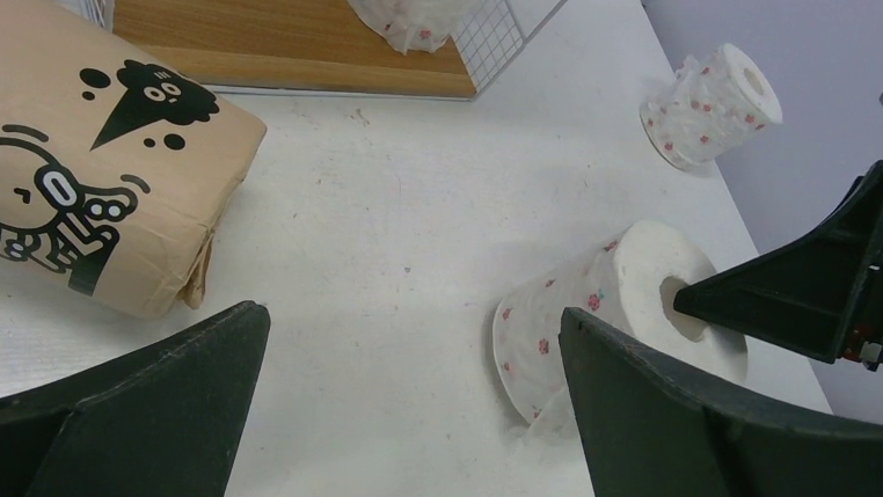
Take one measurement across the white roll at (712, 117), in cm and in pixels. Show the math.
Actual size ~ 12.2 cm
Opposite edges: (683, 62), (730, 149)
Size in pixels = sqrt((730 - 683)**2 + (149 - 62)**2) = 99 px
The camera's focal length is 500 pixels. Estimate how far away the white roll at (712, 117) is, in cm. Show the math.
Distance from the camera = focal length * actual size / size in pixels = 500 * 12.2 / 99 = 61.6 cm
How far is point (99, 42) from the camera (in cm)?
20.3
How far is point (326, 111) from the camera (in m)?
0.373
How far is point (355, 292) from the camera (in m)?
0.327
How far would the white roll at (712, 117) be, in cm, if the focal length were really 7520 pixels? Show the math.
Distance from the camera = focal length * actual size / size in pixels = 7520 * 12.2 / 99 = 926.7 cm
